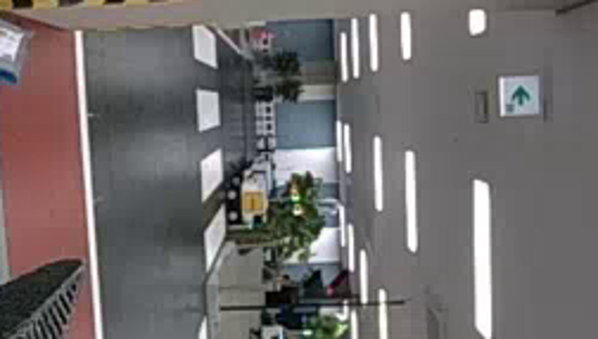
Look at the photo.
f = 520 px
Q1. Any idea how far pixel column 46, row 212 is from pixel column 105, row 318?
A: 105 centimeters
B: 50 centimeters
A1. A

Q2. Between pixel column 138, row 280 and pixel column 198, row 91, what's closest to the camera?
A: pixel column 198, row 91
B: pixel column 138, row 280
A2. B

Q3. I'm trying to tell which is farther from the camera, pixel column 295, row 245 or pixel column 46, row 212.
A: pixel column 295, row 245
B: pixel column 46, row 212
A3. A

Q4. Of the two, pixel column 105, row 318 and pixel column 492, row 155, which is closest to the camera?
A: pixel column 105, row 318
B: pixel column 492, row 155
A4. A

Q5. Where along the depth axis is pixel column 518, row 20, counting from the camera?
A: 329 centimeters
B: 183 centimeters
C: 102 centimeters
A5. A

